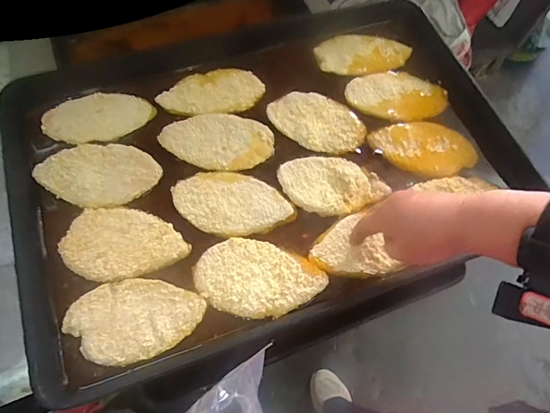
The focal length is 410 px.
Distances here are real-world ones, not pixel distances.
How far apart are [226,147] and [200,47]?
0.183 meters

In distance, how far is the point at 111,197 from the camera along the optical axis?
0.493m

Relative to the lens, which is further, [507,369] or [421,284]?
[507,369]

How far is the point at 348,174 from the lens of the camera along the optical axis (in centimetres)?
51.7

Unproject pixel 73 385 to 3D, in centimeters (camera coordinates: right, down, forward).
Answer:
(-20.4, 18.1, 40.6)

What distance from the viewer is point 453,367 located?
3.910 ft

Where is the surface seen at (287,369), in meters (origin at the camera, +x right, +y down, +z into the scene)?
(0.035, 0.468, 1.162)

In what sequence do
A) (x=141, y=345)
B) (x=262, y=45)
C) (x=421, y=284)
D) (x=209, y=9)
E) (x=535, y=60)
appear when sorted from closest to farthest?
(x=141, y=345)
(x=421, y=284)
(x=262, y=45)
(x=209, y=9)
(x=535, y=60)

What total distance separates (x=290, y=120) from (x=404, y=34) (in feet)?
0.807

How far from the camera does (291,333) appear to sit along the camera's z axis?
469 millimetres

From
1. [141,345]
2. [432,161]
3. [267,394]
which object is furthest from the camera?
[267,394]

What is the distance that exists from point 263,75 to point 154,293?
0.342 metres

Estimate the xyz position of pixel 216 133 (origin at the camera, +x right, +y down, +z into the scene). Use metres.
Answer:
(-0.078, -0.095, 0.534)

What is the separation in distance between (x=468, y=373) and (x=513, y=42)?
1198 millimetres

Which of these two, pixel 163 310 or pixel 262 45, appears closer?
pixel 163 310

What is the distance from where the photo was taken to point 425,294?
48.7 centimetres

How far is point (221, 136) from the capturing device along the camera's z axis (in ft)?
1.749

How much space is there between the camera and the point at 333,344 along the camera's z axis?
3.901 feet

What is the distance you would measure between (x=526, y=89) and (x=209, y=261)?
5.702 ft

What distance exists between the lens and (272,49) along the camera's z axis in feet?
1.996

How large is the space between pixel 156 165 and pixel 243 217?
133mm

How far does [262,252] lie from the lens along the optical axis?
18.44 inches

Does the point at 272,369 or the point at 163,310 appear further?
the point at 272,369
